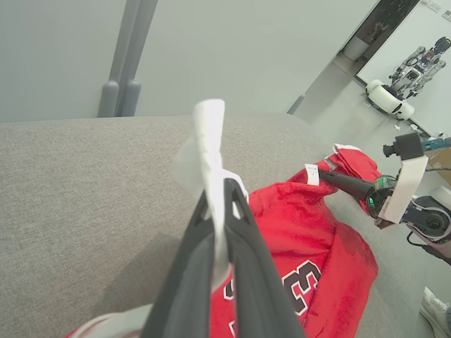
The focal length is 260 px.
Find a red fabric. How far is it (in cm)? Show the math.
Position in the image: (353, 161)
Endpoints: (329, 156), (376, 169)
Apparent size = √((376 - 329)² + (169 - 156)²) = 49 px
Actual size ≈ 10.9 cm
Depth = focal length · actual size / apparent size = 260 · 10.9 / 49 = 57.8 cm
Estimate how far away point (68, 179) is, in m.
0.258
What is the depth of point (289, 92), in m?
1.194
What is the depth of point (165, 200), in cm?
29.1
